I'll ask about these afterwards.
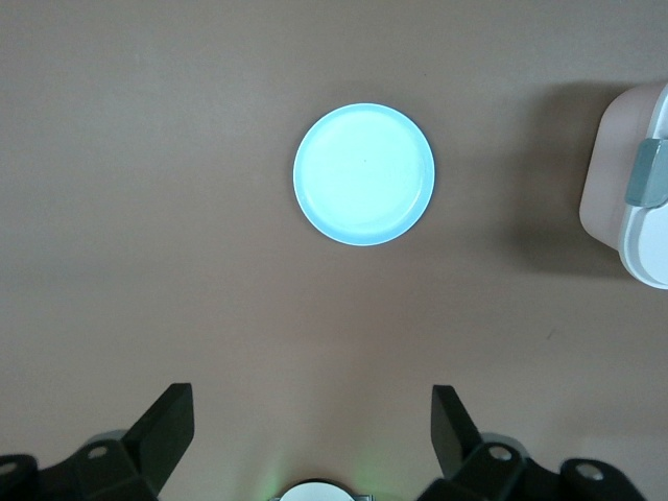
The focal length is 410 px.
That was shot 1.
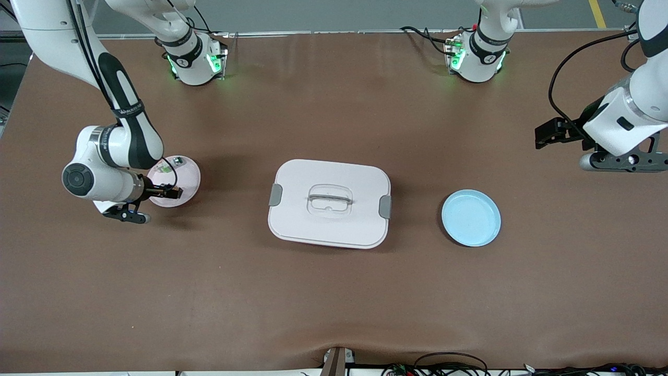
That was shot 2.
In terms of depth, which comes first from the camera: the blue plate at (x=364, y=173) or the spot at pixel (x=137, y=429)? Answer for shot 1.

spot at pixel (x=137, y=429)

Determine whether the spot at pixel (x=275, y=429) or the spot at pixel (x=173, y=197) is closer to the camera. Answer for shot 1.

spot at pixel (x=173, y=197)

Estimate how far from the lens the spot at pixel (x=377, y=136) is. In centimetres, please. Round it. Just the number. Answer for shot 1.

53

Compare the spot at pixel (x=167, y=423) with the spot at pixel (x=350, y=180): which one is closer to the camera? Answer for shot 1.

spot at pixel (x=167, y=423)

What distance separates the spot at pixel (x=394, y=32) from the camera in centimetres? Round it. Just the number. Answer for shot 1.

50

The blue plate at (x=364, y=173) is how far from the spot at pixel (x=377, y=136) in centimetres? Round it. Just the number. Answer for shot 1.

5

